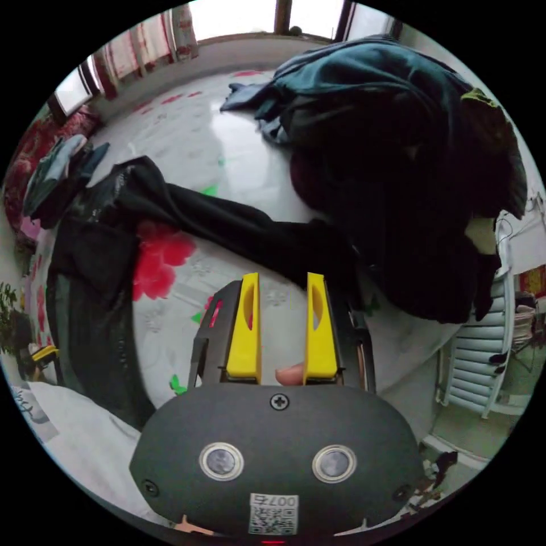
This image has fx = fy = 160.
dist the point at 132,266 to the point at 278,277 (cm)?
They're about 39.2 cm apart.
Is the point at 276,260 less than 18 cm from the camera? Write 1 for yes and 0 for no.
0
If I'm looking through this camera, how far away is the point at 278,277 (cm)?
Somewhere near 35.1 cm.
